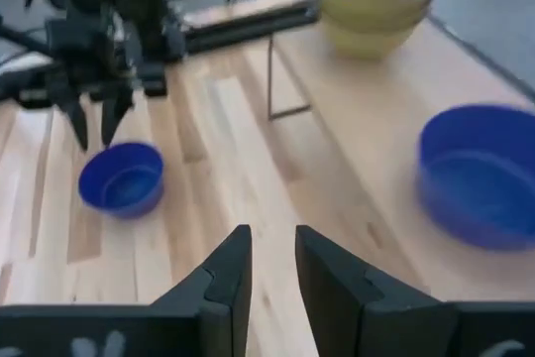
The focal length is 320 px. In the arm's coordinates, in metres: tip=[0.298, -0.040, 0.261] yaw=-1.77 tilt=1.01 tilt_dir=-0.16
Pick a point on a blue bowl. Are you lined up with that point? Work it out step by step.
Blue bowl: at (488, 145)
Where the gripper would land if it went straight down: below the picture
Offset right in the picture ≈ 0.194 m
Offset up in the picture ≈ 0.138 m
Picture right, in the arm's axes = (cos(yaw), sin(yaw)) = (cos(-1.77), sin(-1.77)) = (-0.198, -0.980)
Picture up, in the arm's axes = (-sin(yaw), cos(yaw)) = (0.980, -0.198)
Move = offset right × picture right + offset up × picture up = 0.194 × (-0.198, -0.980) + 0.138 × (0.980, -0.198) = (0.097, -0.217) m
Target = tip + move = (0.298, -0.040) + (0.097, -0.217) = (0.395, -0.257) m
Distance to move = √(0.097² + (-0.217)²) = 0.238 m
Lined up (within 0.02 m)? 0.238 ≥ 0.02, so no
